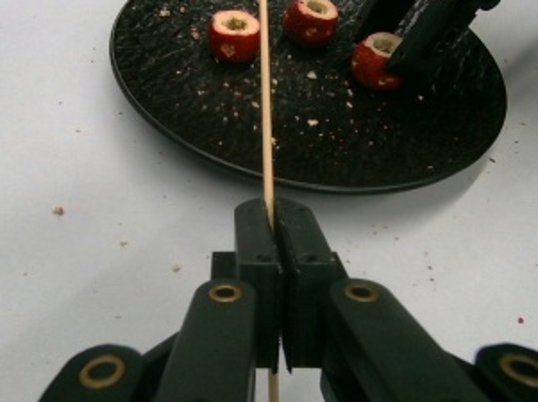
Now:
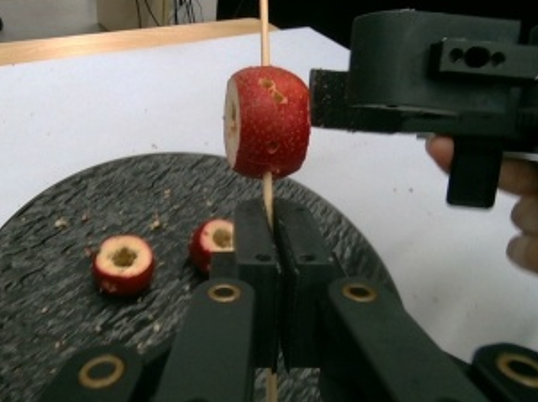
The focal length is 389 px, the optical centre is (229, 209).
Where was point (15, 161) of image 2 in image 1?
out of view
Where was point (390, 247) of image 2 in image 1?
hidden
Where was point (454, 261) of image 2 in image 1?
[518, 34]
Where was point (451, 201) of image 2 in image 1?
out of view
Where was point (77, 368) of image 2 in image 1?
on the gripper
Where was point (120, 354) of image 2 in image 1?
on the gripper
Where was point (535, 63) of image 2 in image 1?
out of view
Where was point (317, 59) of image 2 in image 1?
out of view
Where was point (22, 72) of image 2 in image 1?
out of view
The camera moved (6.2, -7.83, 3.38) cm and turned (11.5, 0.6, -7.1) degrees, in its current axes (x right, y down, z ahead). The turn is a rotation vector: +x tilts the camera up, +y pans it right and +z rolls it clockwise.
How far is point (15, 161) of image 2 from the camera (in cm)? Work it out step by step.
In image 1: out of view, so can't triangulate
Depth by eye: about 26.1 cm
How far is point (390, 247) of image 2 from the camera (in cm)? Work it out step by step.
In image 1: hidden, so can't triangulate
Depth by eye: about 26.2 cm
